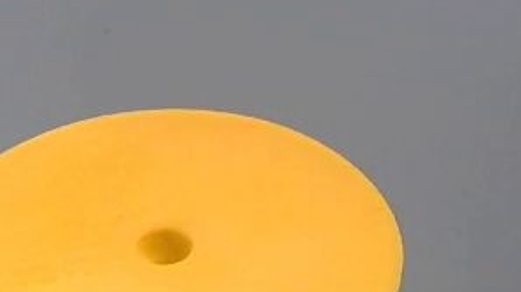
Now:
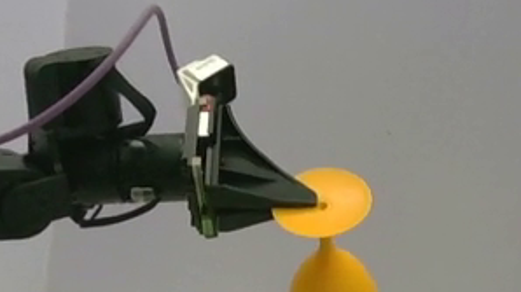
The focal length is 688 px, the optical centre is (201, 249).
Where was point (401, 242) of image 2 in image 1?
hidden
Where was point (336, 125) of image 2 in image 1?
[50, 28]
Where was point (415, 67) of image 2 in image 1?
out of view
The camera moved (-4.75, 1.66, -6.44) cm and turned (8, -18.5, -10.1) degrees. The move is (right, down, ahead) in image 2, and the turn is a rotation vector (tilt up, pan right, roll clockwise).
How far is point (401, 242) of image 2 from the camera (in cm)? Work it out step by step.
Same point in image 1: hidden, so can't triangulate
Depth by eye ≈ 81.2 cm
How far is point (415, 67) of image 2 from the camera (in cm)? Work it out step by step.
Same point in image 1: out of view, so can't triangulate
Depth by eye ≈ 76.5 cm
